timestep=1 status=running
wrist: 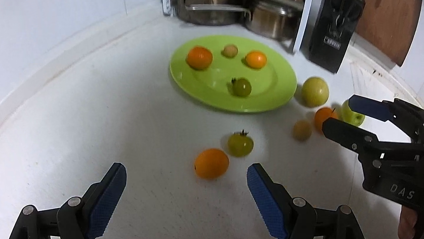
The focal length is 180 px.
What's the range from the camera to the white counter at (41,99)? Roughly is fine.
283 mm
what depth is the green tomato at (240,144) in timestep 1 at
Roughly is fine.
189 mm
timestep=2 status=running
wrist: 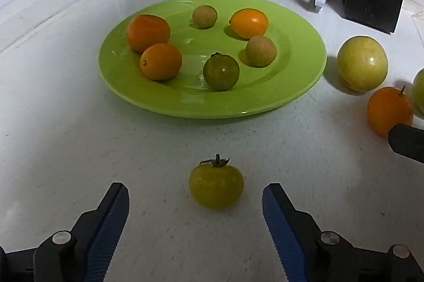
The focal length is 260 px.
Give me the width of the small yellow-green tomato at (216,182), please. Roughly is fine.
29 mm
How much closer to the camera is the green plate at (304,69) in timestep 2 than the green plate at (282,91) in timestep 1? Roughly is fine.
51 mm
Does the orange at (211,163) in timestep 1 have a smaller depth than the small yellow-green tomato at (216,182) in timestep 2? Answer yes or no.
no
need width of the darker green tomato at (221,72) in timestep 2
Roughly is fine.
29 mm
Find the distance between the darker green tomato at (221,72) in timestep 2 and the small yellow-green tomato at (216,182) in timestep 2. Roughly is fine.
91 mm
